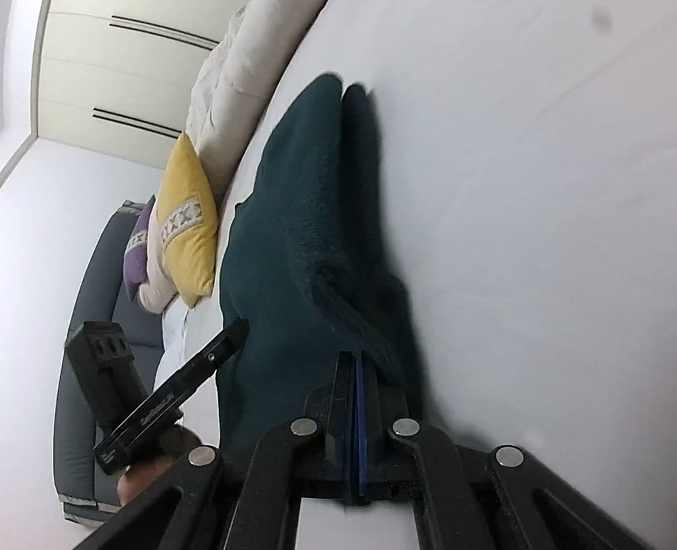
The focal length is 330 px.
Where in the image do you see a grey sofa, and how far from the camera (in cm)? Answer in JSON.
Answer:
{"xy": [98, 309], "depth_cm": 156.4}

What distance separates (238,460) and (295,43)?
2.506ft

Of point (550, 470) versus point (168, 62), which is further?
point (168, 62)

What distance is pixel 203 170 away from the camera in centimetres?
85.7

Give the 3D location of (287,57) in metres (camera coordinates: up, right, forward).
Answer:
(0.490, -0.123, 0.617)

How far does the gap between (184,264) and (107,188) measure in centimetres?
233.2

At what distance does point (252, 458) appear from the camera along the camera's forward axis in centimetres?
6.7

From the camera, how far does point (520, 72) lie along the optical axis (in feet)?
0.283

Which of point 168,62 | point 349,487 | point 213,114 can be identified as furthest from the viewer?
point 168,62

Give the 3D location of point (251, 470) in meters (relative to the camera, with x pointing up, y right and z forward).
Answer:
(-0.043, -0.020, 0.062)

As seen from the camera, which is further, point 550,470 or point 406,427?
point 406,427

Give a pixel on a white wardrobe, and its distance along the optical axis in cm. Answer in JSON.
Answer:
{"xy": [130, 53], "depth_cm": 174.9}

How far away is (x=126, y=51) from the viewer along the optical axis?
1723 millimetres

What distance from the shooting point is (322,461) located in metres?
0.072

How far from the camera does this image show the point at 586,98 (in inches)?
2.46

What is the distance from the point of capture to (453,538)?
1.65 inches

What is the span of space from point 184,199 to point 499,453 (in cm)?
89.6

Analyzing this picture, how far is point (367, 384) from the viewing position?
0.334 ft

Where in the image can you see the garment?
[306, 213]

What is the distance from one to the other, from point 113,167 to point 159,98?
0.802m
